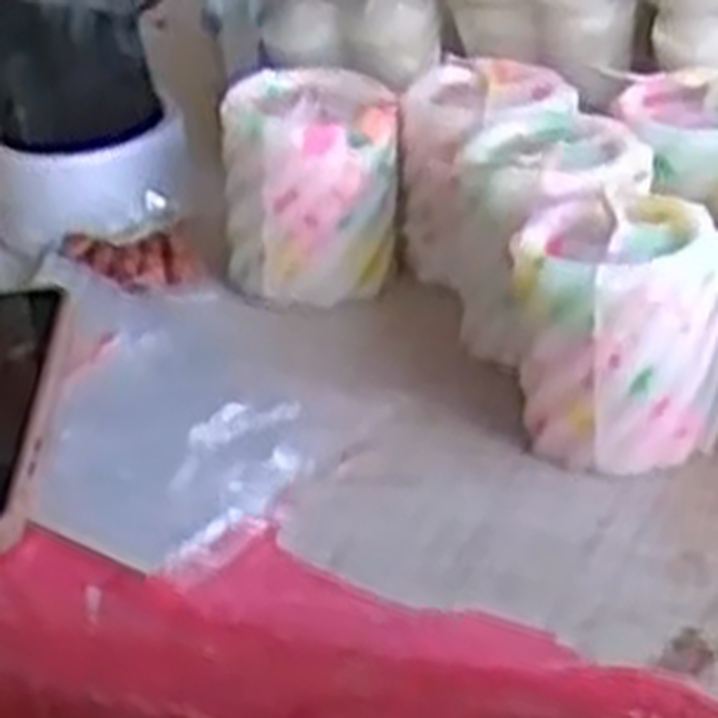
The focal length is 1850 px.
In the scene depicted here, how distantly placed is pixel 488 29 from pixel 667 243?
0.212 metres

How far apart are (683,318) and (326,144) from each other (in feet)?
0.613

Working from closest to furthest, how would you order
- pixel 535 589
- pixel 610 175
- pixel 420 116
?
pixel 535 589, pixel 610 175, pixel 420 116

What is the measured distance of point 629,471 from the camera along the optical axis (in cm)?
60.5

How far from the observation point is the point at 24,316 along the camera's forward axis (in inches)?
27.95

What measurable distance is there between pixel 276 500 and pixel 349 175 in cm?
16.0

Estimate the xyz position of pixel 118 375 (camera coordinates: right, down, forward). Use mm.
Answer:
(-88, 6, 679)

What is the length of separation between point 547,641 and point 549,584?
0.081 feet

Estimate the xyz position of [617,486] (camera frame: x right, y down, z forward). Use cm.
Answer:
(8.4, 4.1, 59.8)

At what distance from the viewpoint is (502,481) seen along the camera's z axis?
60.2cm

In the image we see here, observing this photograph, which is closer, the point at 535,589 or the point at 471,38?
the point at 535,589

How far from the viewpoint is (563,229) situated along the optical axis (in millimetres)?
584

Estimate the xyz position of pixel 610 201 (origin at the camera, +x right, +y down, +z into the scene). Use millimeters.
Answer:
(81, -50, 595)

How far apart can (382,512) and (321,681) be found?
0.070m

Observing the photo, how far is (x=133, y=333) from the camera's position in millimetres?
702

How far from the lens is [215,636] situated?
55.6 cm

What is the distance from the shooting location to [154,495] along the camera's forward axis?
61.1cm

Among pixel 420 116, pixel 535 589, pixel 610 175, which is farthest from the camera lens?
pixel 420 116

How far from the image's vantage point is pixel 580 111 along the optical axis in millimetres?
683

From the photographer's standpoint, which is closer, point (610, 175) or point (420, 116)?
point (610, 175)

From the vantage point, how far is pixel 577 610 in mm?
543

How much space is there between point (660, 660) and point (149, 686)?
0.162 metres
